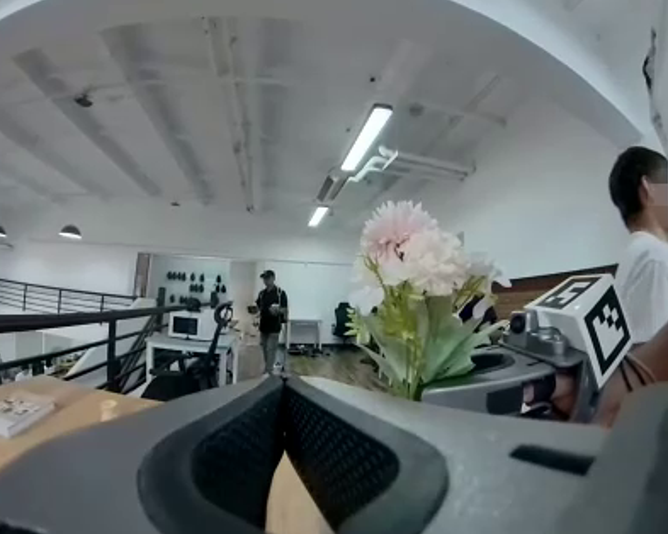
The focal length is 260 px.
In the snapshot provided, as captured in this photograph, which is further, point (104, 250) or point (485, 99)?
point (104, 250)

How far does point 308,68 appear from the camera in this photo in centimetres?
220.4

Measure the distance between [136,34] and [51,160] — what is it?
12.577ft

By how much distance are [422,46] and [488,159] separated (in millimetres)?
1536

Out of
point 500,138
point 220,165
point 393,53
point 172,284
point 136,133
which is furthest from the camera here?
point 172,284

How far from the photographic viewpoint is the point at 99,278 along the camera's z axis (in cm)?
485.4

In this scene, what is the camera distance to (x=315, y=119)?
300.5 centimetres

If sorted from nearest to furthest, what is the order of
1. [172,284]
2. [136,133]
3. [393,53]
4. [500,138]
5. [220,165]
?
1. [393,53]
2. [500,138]
3. [136,133]
4. [220,165]
5. [172,284]

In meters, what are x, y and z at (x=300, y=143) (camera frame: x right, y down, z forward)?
(-0.452, -1.826, 3.535)

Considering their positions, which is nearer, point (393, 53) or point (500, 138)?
point (393, 53)

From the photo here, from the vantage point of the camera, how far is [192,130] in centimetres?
312.4

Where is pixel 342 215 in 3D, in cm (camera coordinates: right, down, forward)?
(23.2, -129.4, 639.9)

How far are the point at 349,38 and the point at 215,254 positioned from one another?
5.21 meters

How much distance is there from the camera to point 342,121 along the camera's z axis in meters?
3.04

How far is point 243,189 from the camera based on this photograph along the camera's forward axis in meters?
4.70

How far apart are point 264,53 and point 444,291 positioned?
283.0 centimetres

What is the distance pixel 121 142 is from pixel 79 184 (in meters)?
2.10

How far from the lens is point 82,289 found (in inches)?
183.69

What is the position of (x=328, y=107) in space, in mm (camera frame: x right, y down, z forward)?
(3, -1904, 2797)

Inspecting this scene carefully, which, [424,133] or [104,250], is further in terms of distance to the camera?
[104,250]

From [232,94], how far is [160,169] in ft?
10.33

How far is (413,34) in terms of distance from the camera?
1.75m

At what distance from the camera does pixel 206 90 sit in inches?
94.94
